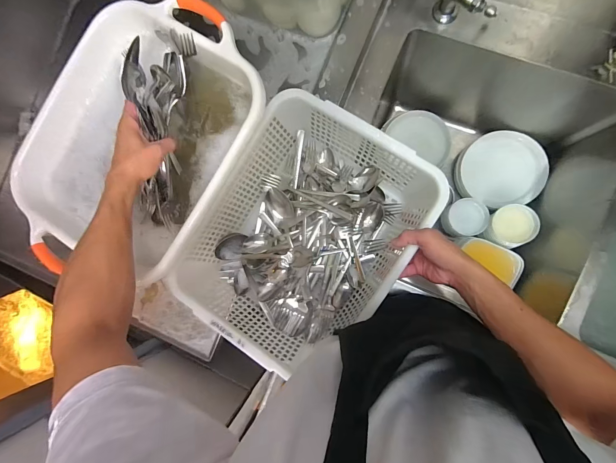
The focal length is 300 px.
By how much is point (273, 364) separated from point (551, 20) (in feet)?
2.720

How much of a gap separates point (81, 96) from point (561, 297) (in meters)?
1.013

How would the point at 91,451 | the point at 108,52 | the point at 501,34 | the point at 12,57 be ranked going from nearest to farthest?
the point at 91,451
the point at 108,52
the point at 501,34
the point at 12,57

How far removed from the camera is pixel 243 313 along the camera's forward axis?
57.9cm

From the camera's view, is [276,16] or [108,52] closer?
[108,52]

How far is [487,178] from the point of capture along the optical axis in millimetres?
877

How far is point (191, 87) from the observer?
22.39 inches

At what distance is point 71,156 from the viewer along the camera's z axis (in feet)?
1.884

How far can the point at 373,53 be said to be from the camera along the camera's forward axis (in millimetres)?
676

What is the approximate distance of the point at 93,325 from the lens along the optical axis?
335 mm

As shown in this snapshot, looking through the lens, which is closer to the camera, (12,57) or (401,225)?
(401,225)

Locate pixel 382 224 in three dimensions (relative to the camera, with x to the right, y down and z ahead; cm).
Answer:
(14.8, -1.3, 59.6)

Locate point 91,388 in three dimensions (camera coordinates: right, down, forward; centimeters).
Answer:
(-18.6, 13.4, 25.7)

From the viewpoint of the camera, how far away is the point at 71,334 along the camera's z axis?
32.2 centimetres

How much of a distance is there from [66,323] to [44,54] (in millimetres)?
840

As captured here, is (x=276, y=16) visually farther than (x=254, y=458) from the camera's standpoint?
Yes

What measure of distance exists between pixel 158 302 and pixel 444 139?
0.885 m

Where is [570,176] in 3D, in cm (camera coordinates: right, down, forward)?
(64.6, -13.4, 74.0)

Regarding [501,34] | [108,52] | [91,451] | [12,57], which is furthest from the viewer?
[12,57]

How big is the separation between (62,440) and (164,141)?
0.402 m

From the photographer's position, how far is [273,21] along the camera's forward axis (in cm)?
64.6

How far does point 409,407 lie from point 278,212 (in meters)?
0.411

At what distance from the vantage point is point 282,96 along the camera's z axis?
0.510 metres
